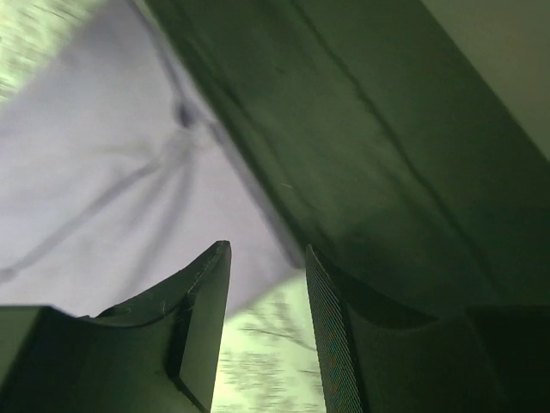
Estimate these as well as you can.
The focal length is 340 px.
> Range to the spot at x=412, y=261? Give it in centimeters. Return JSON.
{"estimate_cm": 18.8}
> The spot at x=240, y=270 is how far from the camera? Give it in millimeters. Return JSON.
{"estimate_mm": 216}
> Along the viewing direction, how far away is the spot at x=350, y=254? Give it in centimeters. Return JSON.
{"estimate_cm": 19.8}
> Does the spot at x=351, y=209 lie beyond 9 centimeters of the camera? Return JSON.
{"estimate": true}
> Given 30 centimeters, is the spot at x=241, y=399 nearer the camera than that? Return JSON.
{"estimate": true}
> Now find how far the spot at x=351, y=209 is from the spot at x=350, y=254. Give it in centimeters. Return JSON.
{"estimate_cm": 2.6}
